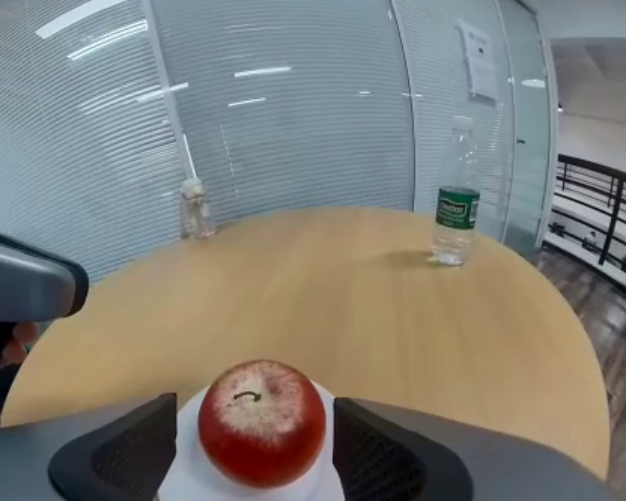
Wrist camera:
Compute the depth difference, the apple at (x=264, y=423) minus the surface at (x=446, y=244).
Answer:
Around -284 millimetres
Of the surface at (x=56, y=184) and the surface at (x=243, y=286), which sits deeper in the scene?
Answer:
The surface at (x=56, y=184)
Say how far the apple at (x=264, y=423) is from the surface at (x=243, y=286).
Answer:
Around 290 millimetres
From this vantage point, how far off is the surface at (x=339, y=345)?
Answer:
Around 233 millimetres
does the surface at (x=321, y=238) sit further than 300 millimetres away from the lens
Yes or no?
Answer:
Yes
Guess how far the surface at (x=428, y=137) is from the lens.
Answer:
Around 1154 millimetres
